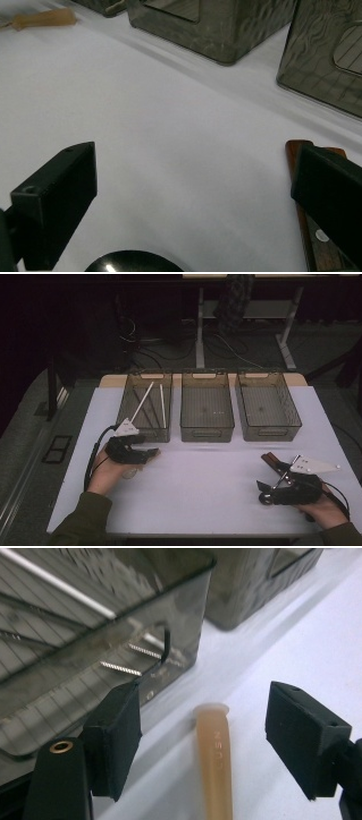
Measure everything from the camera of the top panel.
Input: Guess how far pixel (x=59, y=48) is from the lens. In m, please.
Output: 0.270 m
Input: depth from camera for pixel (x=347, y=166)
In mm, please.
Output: 76 mm
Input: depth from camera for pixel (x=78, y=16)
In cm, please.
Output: 32.6 cm
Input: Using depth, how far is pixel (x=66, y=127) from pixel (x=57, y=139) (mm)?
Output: 12 mm
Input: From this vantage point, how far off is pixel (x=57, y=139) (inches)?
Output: 7.0 in
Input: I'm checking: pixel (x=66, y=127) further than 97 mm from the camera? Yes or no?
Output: yes
